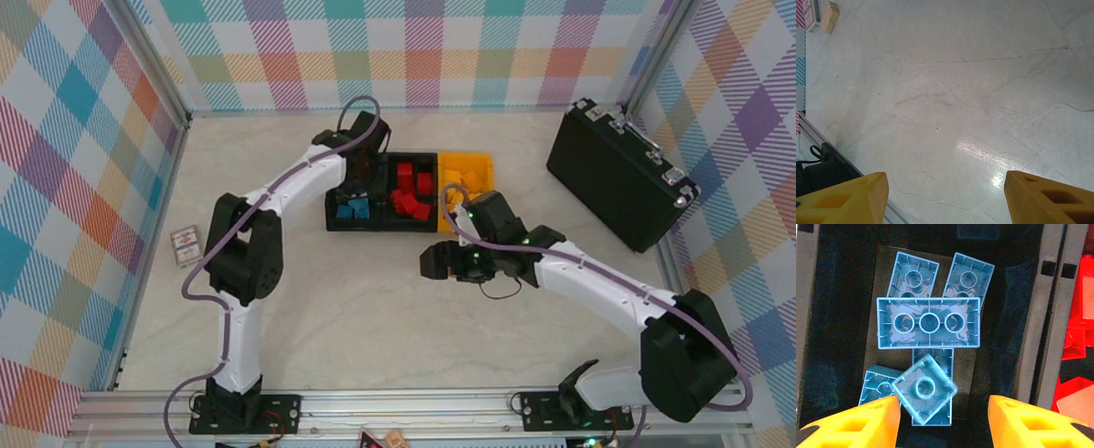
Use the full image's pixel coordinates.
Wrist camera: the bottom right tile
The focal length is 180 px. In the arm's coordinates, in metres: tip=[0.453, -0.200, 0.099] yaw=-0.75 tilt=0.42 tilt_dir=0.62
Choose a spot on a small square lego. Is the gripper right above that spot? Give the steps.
Small square lego: pixel (925, 387)
Spot straight below the gripper: (938, 383)
Gap right in the image ≈ -0.009 m
Gap up in the image ≈ -0.003 m
Image right, in the arm's axes = (cos(yaw), sin(yaw)) = (cos(-0.75), sin(-0.75)) = (0.732, -0.682)
Image up, in the arm's axes = (-sin(yaw), cos(yaw)) = (0.682, 0.732)
Move = gap right × image right + gap up × image up = -0.009 × (0.732, -0.682) + (-0.003) × (0.682, 0.732) = (-0.009, 0.004) m
New position = tip + move = (0.453, -0.200) + (-0.009, 0.004) = (0.444, -0.196) m
Length of the move = √((-0.009)² + 0.004²) = 0.010 m
Lined up (within 0.02 m)? 0.010 < 0.02, so yes
